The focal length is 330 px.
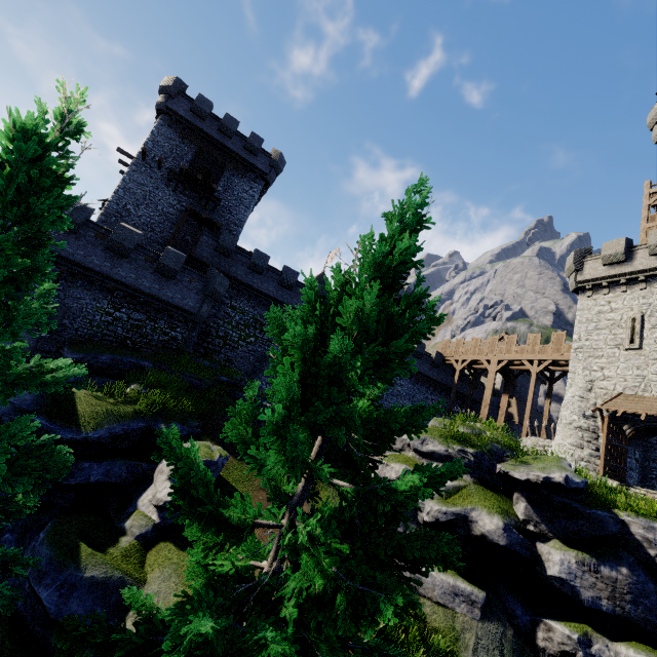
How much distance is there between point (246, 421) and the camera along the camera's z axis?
5.65m

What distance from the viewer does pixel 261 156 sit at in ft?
104

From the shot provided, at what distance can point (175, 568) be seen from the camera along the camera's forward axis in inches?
382

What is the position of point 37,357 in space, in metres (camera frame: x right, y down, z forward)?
(-5.56, 0.56, 6.28)

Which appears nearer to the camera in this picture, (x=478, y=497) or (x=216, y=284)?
(x=478, y=497)

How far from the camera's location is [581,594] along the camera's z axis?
35.6 ft

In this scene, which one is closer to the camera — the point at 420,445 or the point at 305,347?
the point at 305,347

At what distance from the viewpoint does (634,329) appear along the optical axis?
836 inches

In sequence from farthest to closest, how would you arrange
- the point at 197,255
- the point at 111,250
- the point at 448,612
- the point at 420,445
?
the point at 197,255 → the point at 111,250 → the point at 420,445 → the point at 448,612

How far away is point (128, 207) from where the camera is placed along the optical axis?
1032 inches

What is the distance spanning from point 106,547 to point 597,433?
1018 inches

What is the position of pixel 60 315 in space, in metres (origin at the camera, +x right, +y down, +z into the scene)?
(-15.30, -0.73, 18.72)

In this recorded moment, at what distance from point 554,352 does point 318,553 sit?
101 feet

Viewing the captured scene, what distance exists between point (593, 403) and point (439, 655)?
1835 cm

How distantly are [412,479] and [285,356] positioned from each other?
7.32ft

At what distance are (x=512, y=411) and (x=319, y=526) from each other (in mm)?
42972

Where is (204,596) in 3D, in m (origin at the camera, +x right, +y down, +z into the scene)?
(-1.25, 2.71, 3.31)

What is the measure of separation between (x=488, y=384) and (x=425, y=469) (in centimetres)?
3150

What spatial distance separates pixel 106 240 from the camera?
21.0 metres

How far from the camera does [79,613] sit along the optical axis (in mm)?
8250

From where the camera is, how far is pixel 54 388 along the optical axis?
19.2ft

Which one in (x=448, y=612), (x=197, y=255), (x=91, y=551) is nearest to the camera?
(x=91, y=551)

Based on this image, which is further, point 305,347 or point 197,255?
point 197,255
